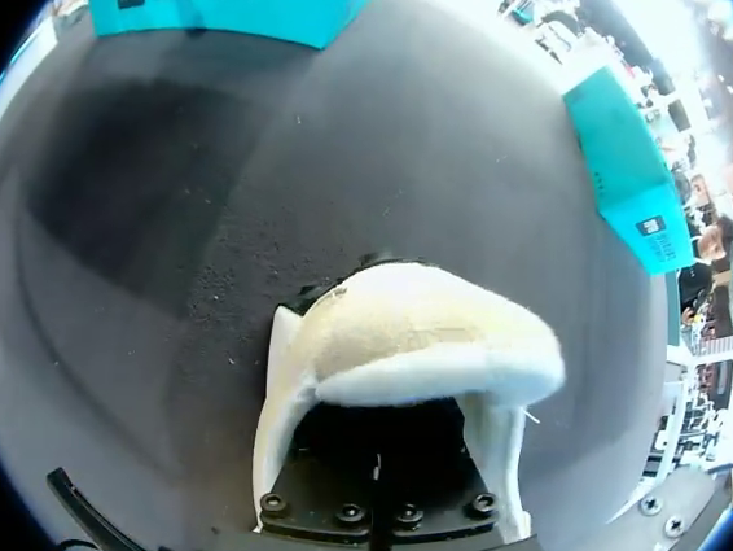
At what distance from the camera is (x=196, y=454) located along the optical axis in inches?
4.25

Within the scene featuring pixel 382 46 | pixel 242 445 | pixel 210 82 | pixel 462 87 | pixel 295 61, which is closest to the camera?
pixel 242 445

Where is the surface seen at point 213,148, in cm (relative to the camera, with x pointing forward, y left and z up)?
(14.3, 10.1, 8.1)

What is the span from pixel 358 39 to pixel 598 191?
38.8cm

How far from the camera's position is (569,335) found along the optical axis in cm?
21.4

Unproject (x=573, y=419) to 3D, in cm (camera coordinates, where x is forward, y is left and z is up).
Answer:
(20.1, -22.0, -15.9)

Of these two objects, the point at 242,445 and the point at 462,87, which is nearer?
the point at 242,445

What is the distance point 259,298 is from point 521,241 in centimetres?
20.9

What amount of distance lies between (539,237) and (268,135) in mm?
246

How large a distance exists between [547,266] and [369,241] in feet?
0.579

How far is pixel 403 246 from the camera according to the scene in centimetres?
17.1

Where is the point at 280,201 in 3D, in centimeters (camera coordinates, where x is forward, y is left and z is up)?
(15.2, 5.1, 4.3)

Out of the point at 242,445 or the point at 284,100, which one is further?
the point at 284,100

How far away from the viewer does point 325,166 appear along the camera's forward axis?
165 mm

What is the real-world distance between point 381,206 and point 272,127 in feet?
0.309

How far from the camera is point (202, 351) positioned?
4.86 inches

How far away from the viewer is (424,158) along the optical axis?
0.192 m

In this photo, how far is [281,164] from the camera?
0.513ft

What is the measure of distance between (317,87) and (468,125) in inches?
5.64

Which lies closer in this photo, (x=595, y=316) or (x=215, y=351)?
(x=215, y=351)

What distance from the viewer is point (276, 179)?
0.504 ft

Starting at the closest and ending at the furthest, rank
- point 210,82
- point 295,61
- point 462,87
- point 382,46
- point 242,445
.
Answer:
point 242,445
point 210,82
point 295,61
point 382,46
point 462,87

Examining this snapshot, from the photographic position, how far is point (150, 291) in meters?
0.119
